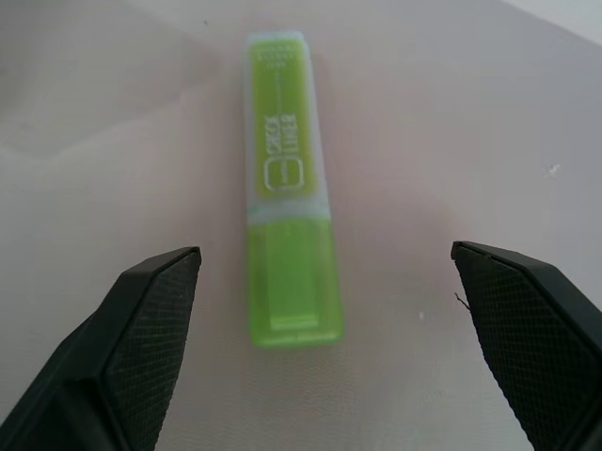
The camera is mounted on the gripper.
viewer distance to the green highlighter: 12 cm
